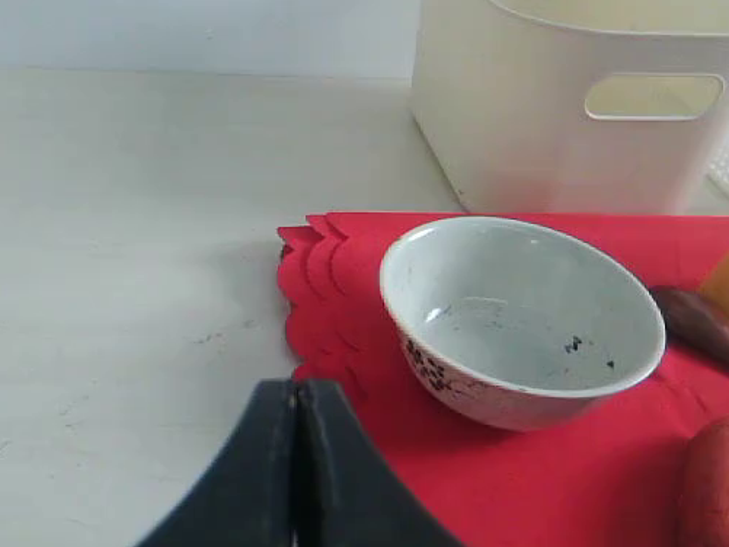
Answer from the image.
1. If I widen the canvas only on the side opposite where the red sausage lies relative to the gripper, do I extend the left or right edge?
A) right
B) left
B
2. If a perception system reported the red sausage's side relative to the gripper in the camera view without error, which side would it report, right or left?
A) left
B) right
B
